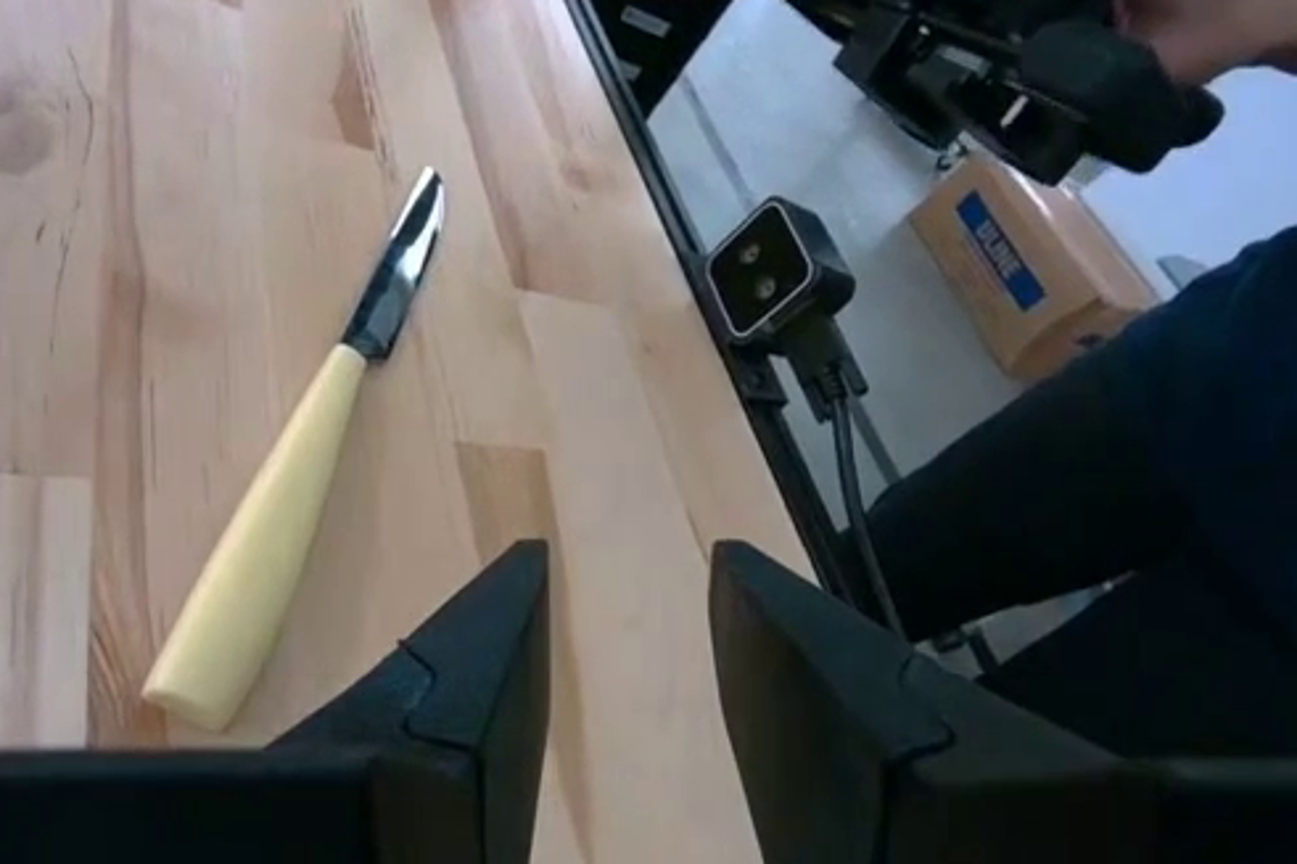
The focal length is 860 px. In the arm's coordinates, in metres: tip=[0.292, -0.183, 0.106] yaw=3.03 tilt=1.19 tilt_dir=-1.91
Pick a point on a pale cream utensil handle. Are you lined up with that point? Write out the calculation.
Pale cream utensil handle: at (220, 643)
Going straight down, the gripper lands at: (357, 847)
Gap right in the picture ~ -0.038 m
Gap up in the picture ~ 0.029 m
Picture right, in the arm's axes = (cos(yaw), sin(yaw)) = (cos(3.03), sin(3.03)) = (-0.994, 0.111)
Picture up, in the arm's axes = (-sin(yaw), cos(yaw)) = (-0.111, -0.994)
Move = gap right * picture right + gap up * picture up = -0.038 * (-0.994, 0.111) + 0.029 * (-0.111, -0.994) = (0.035, -0.033) m
Goal = tip + move = (0.292, -0.183) + (0.035, -0.033) = (0.327, -0.216) m
Length of the move = sqrt(0.035**2 + (-0.033)**2) = 0.048 m
Lined up (within 0.02 m)? 0.048 >= 0.02, so no
